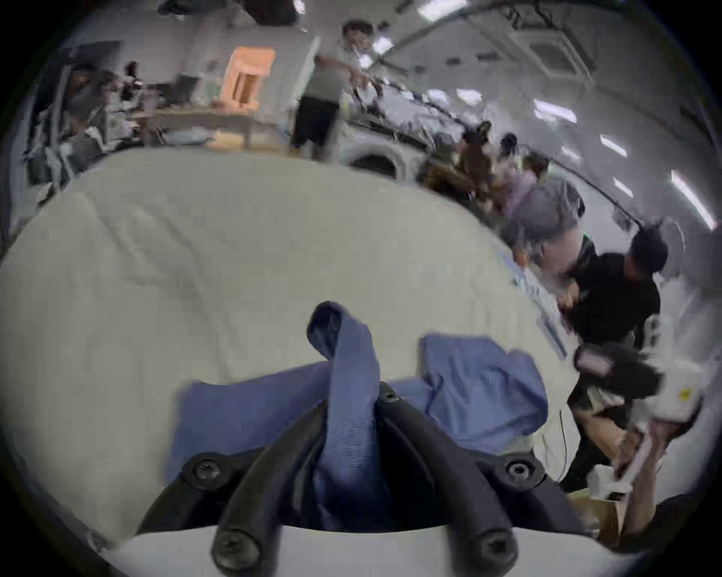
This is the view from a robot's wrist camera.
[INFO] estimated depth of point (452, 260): 0.505 m.
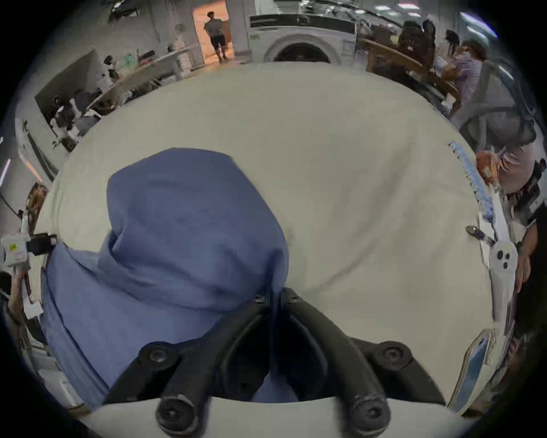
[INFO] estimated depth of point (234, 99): 0.239 m.
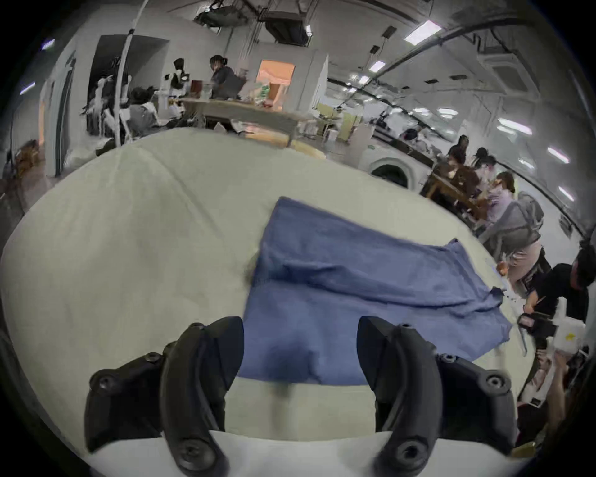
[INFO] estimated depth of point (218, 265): 0.194 m.
